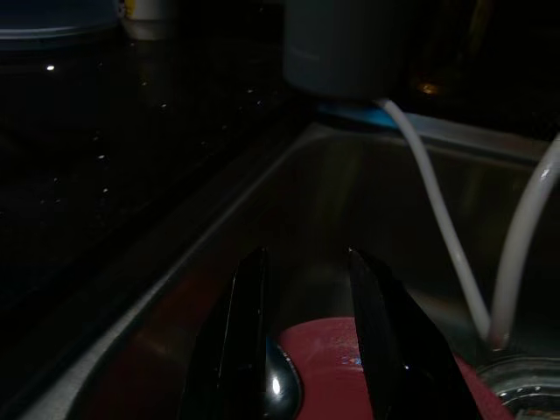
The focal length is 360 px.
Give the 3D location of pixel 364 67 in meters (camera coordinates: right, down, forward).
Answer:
(0.074, -0.118, 0.301)

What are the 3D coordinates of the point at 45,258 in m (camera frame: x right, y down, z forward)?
(-0.094, 0.021, 0.139)

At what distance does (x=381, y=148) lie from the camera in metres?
0.334

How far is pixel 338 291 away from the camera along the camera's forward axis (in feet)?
1.298

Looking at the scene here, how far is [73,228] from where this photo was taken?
0.506 feet

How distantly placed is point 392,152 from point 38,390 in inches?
12.13

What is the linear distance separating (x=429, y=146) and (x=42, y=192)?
307 millimetres

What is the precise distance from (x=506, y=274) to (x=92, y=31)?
0.487 meters

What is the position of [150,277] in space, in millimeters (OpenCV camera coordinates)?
(-63, 36, 173)

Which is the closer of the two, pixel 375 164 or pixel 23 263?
pixel 23 263

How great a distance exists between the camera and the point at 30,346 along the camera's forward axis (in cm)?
12.5

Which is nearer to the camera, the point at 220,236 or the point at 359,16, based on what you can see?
the point at 220,236

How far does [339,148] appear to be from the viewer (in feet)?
1.093

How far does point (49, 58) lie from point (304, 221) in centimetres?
31.8

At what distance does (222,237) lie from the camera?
223mm

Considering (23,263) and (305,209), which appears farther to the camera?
(305,209)

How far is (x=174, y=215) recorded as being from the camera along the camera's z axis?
19.1 centimetres

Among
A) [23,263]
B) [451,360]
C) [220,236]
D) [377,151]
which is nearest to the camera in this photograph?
[451,360]

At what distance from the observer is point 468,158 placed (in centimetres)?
31.9

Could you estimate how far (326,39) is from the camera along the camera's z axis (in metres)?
0.293

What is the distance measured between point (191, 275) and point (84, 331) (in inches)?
2.54

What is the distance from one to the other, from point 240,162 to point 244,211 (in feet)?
0.113

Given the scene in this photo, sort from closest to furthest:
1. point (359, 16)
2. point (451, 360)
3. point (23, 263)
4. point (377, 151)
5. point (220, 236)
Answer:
point (451, 360) → point (23, 263) → point (220, 236) → point (359, 16) → point (377, 151)
